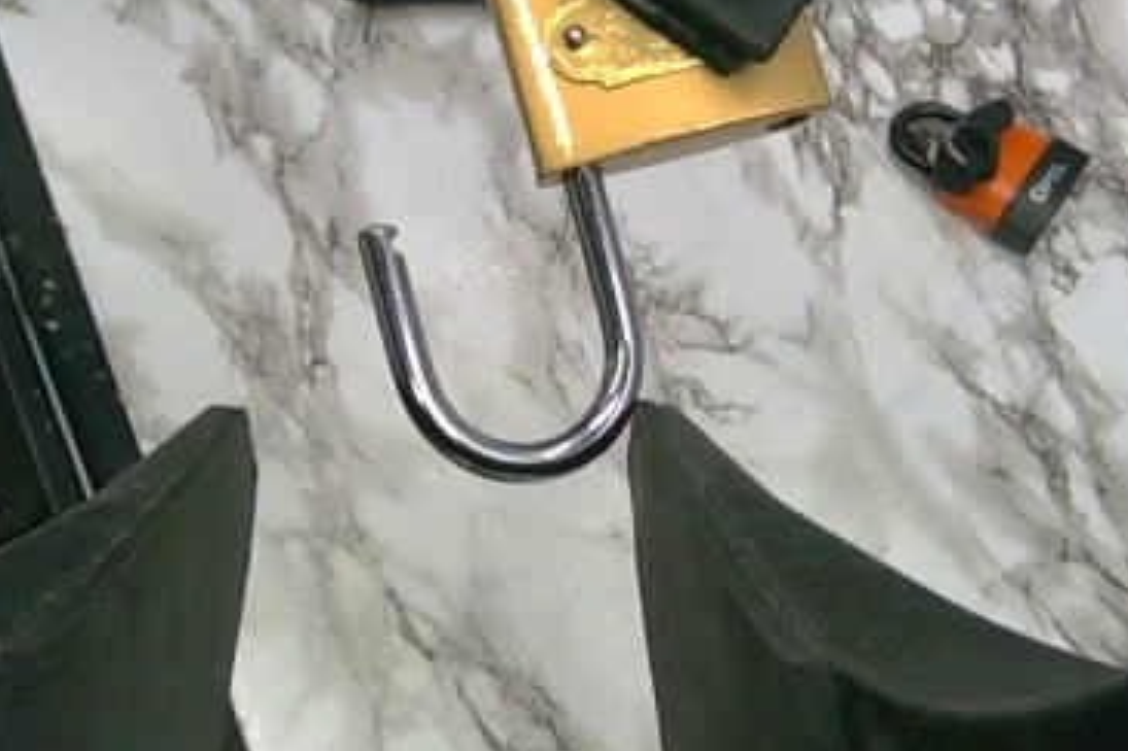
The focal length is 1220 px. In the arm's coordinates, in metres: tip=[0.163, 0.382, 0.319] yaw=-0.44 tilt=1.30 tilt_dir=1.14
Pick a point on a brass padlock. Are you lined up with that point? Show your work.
Brass padlock: pixel (616, 97)
Going straight down, the gripper lands at: (513, 691)
Error right in the picture: about 0.022 m
Error up in the picture: about 0.033 m
Picture right, in the arm's axes = (cos(yaw), sin(yaw)) = (cos(-0.44), sin(-0.44)) = (0.905, -0.426)
Picture up, in the arm's axes = (-sin(yaw), cos(yaw)) = (0.426, 0.905)
Move = error right * picture right + error up * picture up = 0.022 * (0.905, -0.426) + 0.033 * (0.426, 0.905) = (0.034, 0.020) m
Goal = tip + move = (0.163, 0.382) + (0.034, 0.020) = (0.197, 0.402) m
Distance to move = sqrt(0.034^2 + 0.020^2) = 0.039 m
Lined up (within 0.02 m)? 0.039 >= 0.02, so no
